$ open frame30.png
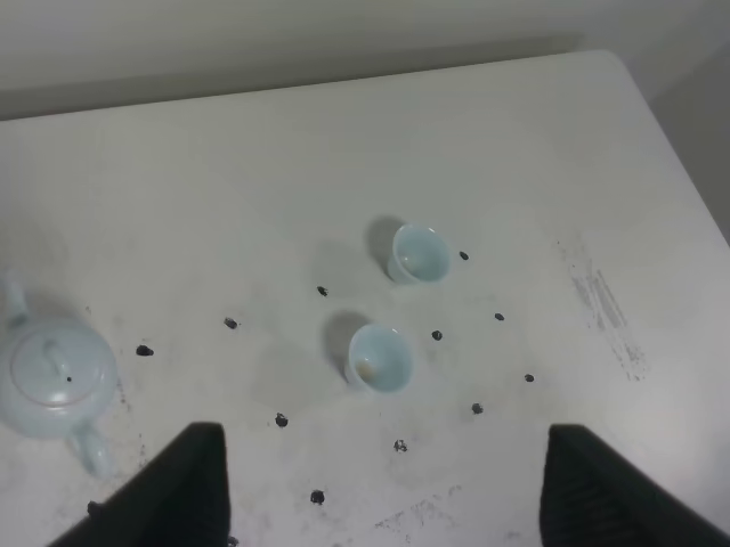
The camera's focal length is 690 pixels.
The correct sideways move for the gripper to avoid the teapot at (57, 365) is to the right.
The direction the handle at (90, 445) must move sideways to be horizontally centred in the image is right.
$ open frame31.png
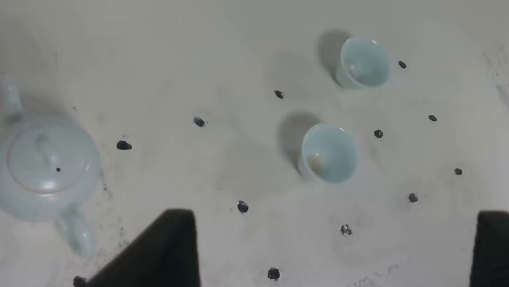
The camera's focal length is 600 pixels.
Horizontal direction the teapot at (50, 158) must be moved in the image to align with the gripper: right.
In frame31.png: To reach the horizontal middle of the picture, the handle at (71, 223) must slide right.
